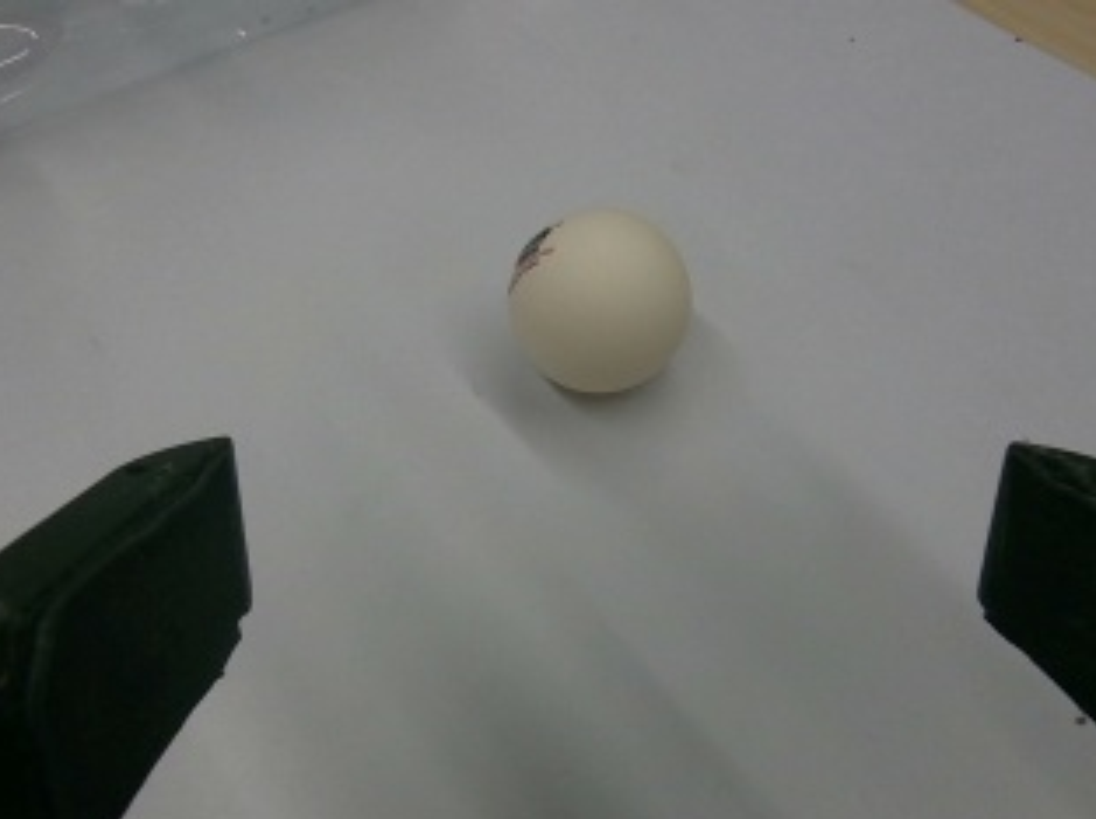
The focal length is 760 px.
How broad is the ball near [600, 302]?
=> 3.8 centimetres.
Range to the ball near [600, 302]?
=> 14.9 centimetres.
